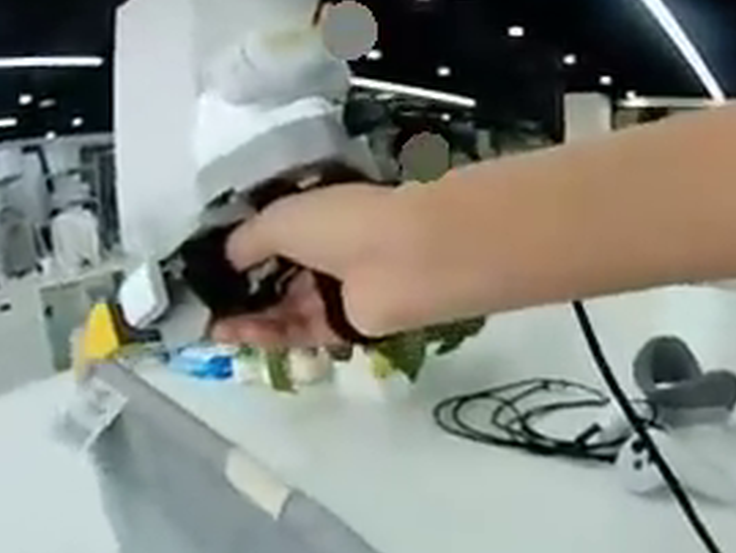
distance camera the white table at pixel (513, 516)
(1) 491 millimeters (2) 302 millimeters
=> (1)
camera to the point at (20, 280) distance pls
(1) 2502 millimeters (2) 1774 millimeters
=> (1)
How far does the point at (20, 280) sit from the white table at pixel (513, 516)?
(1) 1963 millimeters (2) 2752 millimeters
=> (2)
